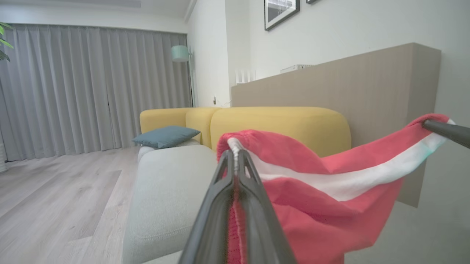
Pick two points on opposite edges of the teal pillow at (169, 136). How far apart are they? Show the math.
Actual span: about 52.3 cm
Edge pixels: (140, 144), (195, 130)
Apparent span = sqrt((195 - 140)^2 + (144 - 130)^2) = 57 px
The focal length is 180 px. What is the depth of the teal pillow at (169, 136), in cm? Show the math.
Distance from the camera = focal length * actual span / apparent span = 180 * 52.3 / 57 = 165.2 cm
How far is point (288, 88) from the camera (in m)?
1.12
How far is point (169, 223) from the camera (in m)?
0.56
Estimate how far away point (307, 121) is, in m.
0.67
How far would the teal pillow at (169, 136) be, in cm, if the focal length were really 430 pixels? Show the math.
Distance from the camera = focal length * actual span / apparent span = 430 * 52.3 / 57 = 394.5 cm
